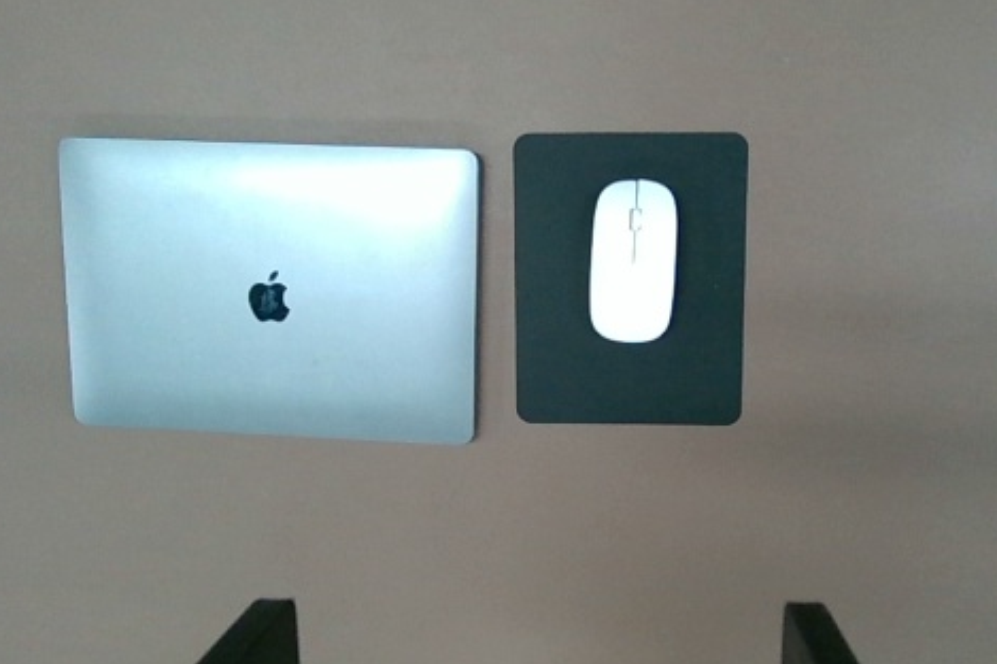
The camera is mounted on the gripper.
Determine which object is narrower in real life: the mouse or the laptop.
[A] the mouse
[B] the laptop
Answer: [A] the mouse
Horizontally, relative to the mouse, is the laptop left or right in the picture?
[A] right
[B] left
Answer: [B] left
